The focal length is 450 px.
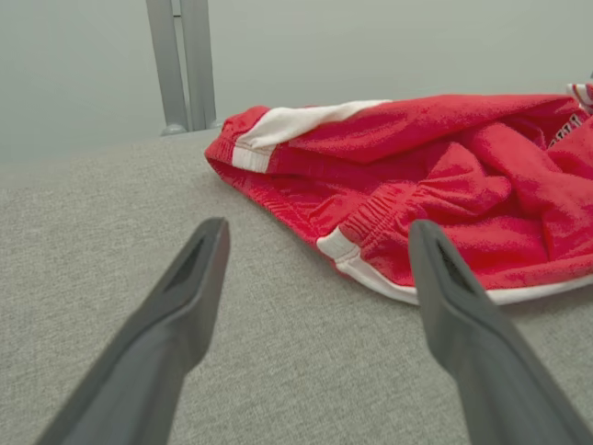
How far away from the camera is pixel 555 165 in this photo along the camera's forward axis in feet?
0.852

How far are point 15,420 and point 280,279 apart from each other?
12.7 centimetres

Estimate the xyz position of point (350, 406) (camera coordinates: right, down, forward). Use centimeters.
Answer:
(2.2, 7.5, 18.3)

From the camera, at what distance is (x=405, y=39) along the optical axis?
0.768 metres

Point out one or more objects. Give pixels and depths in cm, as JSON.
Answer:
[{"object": "gathered elastic waistband", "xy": [383, 210], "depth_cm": 22.4}]

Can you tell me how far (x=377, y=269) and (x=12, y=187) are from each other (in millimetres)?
257

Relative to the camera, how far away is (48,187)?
0.309 metres

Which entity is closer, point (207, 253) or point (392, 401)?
point (207, 253)

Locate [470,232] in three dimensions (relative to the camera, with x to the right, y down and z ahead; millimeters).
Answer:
(91, 5, 232)

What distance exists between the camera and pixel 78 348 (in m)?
0.200

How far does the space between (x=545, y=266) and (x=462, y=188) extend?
0.057 metres

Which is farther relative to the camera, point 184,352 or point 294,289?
point 294,289

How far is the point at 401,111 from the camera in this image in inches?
10.11

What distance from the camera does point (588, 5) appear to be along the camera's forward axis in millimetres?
903

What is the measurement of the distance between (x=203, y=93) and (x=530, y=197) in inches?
21.59

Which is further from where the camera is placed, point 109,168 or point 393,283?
point 109,168

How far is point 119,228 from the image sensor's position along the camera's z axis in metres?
0.268

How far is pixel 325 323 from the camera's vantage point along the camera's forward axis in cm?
21.5
